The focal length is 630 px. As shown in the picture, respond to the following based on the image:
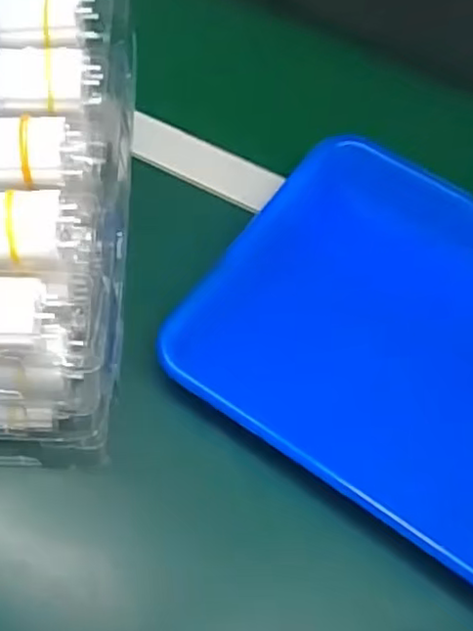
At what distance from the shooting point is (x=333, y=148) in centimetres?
51.7

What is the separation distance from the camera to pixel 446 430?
0.512 meters

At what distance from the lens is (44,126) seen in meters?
0.357

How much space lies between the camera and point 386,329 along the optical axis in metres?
0.537

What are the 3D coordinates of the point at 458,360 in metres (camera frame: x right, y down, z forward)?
(0.160, 0.042, 0.520)

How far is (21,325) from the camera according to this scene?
0.301 metres

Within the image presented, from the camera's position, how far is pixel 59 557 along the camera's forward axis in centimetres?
44.2

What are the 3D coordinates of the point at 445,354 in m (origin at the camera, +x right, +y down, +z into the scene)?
(0.151, 0.038, 0.524)

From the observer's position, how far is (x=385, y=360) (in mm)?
535

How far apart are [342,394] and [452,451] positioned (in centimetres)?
9.0

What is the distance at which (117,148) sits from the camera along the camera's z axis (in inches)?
18.48

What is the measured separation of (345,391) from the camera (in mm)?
534

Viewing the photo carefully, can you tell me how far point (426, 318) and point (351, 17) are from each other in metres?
1.111

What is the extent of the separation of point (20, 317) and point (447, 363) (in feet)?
1.132

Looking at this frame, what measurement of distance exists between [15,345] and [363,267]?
1.028 feet

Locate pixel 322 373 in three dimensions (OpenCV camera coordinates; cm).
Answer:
(6.4, 5.3, 53.3)

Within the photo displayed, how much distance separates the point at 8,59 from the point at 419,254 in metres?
0.323
